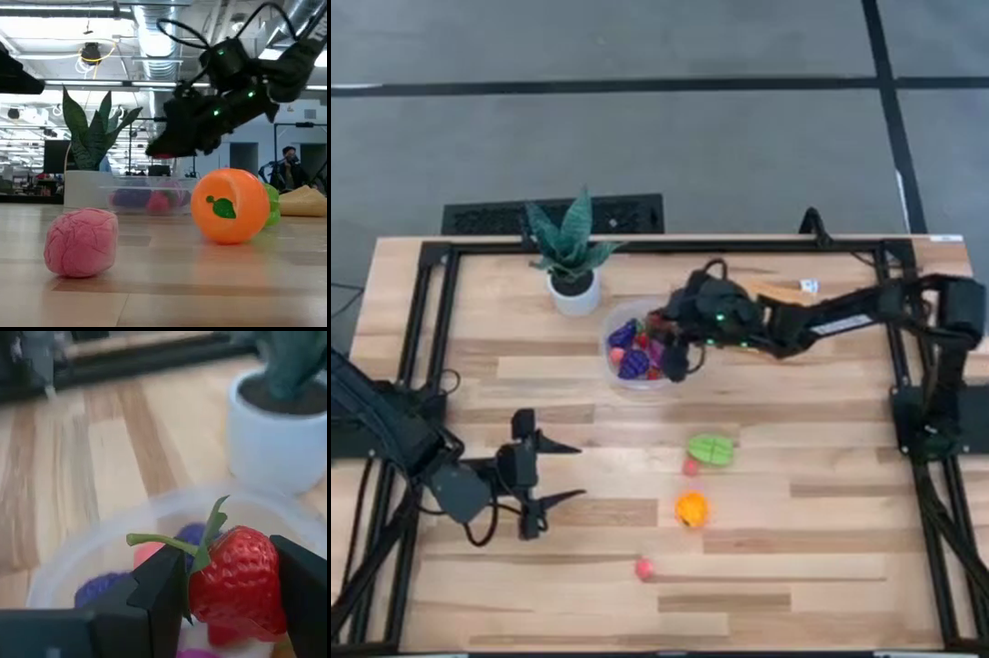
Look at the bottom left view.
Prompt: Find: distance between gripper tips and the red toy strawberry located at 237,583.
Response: 25 mm.

